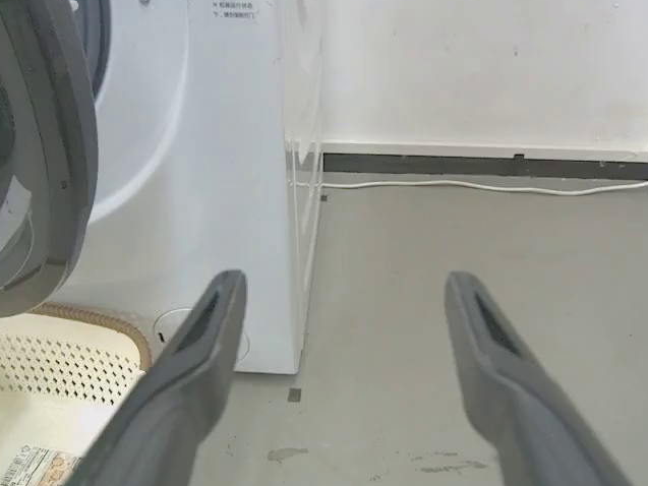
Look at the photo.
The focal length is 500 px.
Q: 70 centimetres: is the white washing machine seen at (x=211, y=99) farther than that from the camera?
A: no
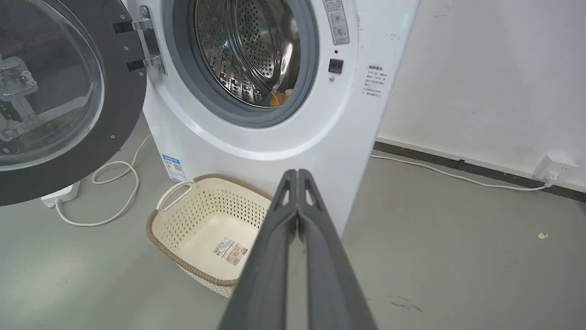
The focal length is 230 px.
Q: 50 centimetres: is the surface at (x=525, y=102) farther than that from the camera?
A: yes
